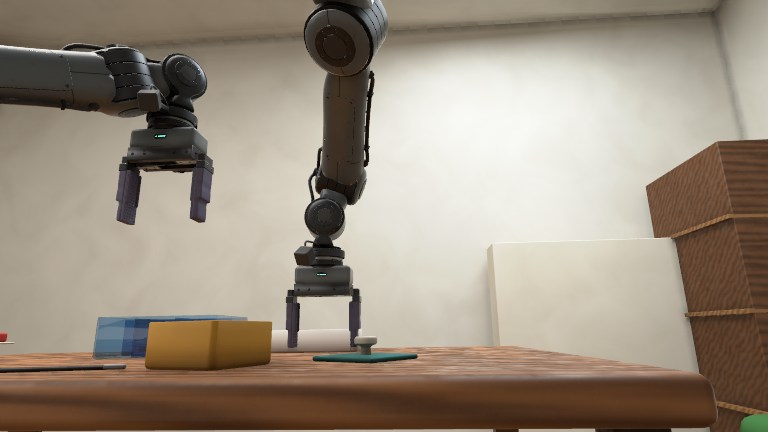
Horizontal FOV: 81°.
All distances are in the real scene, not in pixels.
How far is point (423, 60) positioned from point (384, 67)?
26.6cm

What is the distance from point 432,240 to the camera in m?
2.699

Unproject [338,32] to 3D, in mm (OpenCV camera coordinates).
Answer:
(-57, -231, 564)

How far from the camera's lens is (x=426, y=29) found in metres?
3.067

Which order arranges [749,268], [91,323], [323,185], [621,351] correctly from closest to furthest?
[323,185] → [749,268] → [621,351] → [91,323]

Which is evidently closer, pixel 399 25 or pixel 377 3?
pixel 377 3

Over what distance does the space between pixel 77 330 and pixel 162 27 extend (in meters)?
2.016

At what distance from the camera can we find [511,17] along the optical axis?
2.975 meters

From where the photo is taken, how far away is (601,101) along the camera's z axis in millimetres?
2849

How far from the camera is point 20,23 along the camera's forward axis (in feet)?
9.679

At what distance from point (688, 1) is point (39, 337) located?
4548 mm

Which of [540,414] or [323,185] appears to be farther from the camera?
[323,185]

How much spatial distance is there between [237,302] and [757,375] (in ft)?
8.366

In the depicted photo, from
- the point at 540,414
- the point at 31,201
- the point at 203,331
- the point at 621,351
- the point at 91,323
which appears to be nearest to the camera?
the point at 540,414

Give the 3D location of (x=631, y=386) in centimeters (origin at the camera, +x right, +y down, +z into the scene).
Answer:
(23.2, 16.0, 41.9)

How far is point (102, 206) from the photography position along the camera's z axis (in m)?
2.902

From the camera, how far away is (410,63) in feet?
9.875

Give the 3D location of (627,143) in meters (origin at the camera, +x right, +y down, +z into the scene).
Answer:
(1.504, -0.448, 2.768)

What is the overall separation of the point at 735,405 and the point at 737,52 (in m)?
2.100

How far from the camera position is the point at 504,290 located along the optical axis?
2354mm

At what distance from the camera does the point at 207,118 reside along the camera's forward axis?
3.011 m

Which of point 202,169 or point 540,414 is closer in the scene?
point 540,414

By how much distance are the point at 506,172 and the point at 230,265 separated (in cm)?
179.3
